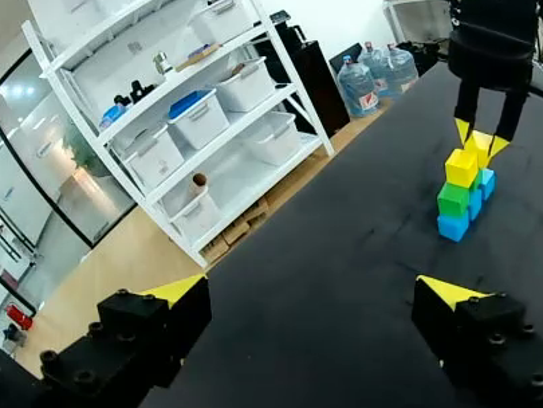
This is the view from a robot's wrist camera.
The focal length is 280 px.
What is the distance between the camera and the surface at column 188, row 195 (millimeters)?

1587 mm

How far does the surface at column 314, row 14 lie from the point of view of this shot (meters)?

1.881 m

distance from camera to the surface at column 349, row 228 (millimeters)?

394 mm

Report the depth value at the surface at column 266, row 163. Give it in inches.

72.7 in

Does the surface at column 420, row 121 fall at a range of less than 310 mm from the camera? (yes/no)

no

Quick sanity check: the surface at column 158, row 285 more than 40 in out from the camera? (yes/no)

yes

